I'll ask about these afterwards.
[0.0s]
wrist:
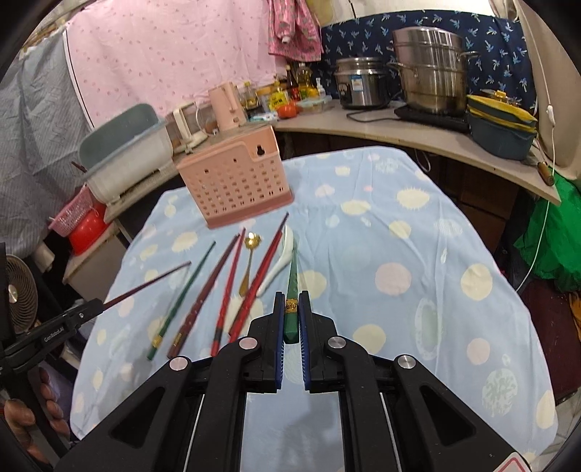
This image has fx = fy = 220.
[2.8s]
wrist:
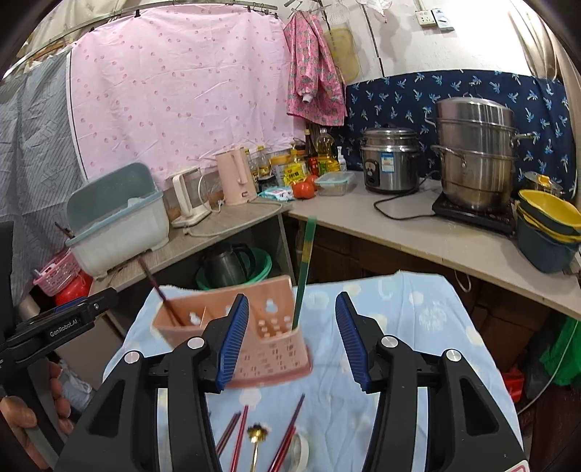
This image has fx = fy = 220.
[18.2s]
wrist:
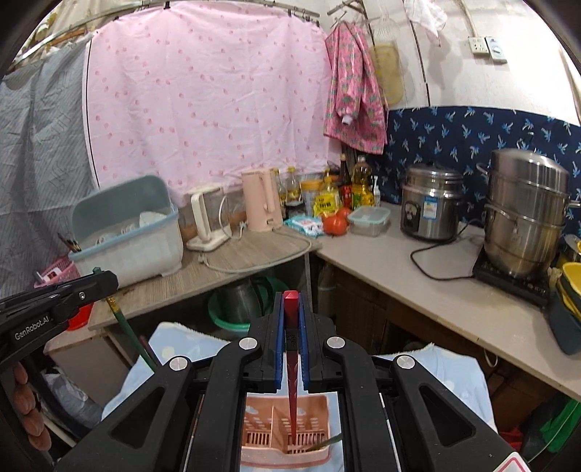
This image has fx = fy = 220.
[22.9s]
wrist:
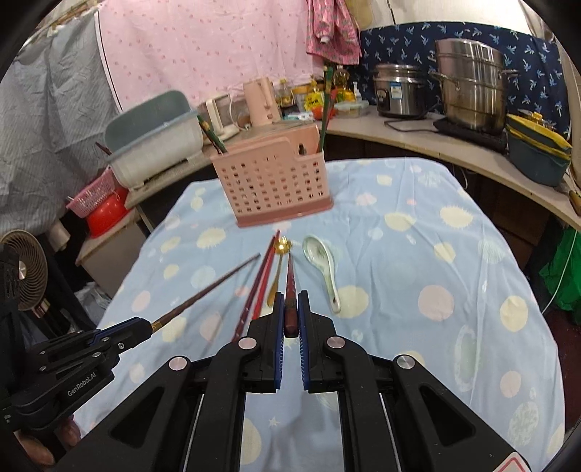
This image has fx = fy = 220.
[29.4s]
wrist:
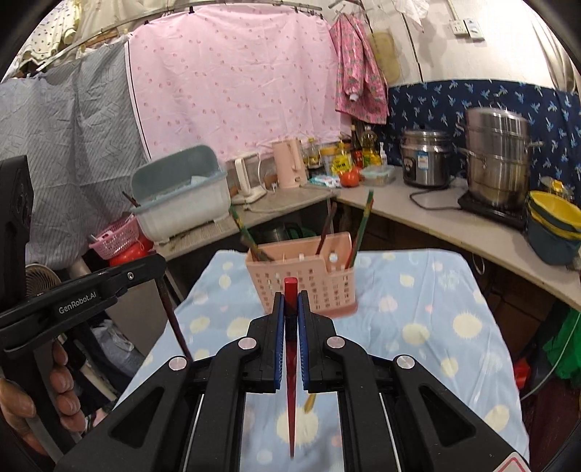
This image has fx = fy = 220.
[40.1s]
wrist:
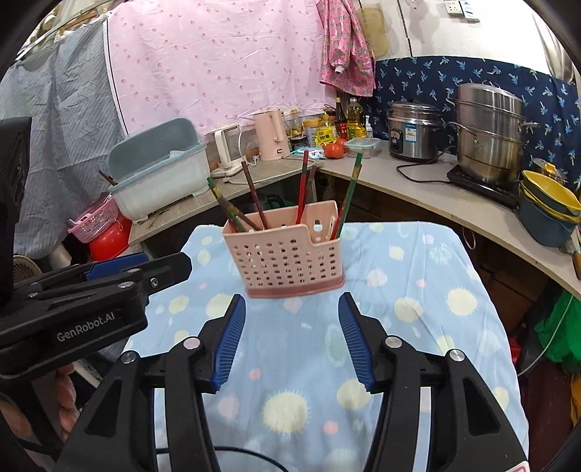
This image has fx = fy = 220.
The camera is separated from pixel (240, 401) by 25.3 centimetres.
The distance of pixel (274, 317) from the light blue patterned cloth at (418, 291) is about 25.8 centimetres.
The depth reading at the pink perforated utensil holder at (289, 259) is 35.9 centimetres.
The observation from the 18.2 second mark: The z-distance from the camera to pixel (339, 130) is 96.3 centimetres.
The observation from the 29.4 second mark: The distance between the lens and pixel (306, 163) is 121.0 centimetres.
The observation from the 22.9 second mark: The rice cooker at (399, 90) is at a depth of 69.8 centimetres.
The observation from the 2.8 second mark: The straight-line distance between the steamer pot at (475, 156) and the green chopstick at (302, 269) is 57.4 centimetres.
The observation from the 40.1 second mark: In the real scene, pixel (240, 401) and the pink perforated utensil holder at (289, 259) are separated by 23.1 centimetres, point to point.
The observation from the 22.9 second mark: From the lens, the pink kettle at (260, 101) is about 90.2 centimetres away.
